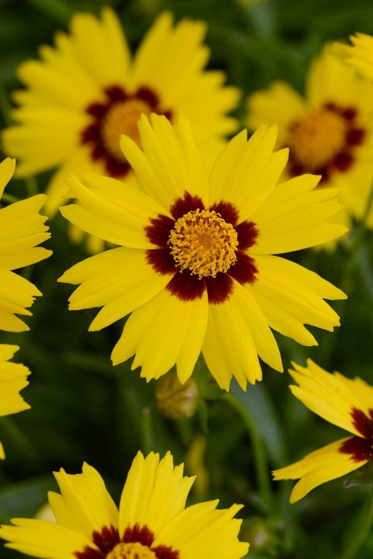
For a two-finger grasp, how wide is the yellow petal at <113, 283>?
0.011 m, roughly.
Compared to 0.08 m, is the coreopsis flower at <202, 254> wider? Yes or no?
No.
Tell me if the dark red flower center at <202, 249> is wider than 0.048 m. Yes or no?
No.
